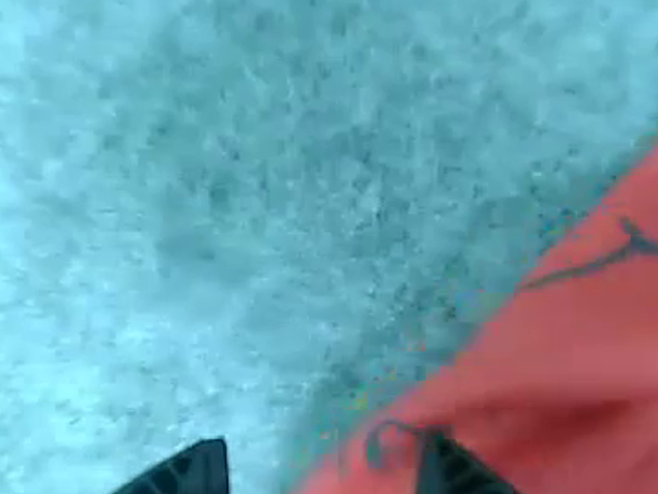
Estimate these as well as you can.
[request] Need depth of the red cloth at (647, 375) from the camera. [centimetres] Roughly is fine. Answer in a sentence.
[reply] From where the picture was taken, the red cloth at (647, 375) is about 13 cm away.
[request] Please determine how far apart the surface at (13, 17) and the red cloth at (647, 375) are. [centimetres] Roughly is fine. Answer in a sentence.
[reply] A string stretched from the surface at (13, 17) to the red cloth at (647, 375) would measure 13 cm.
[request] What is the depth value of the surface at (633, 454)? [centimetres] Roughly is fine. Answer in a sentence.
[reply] Along the camera's viewing axis, the surface at (633, 454) is 14 cm out.
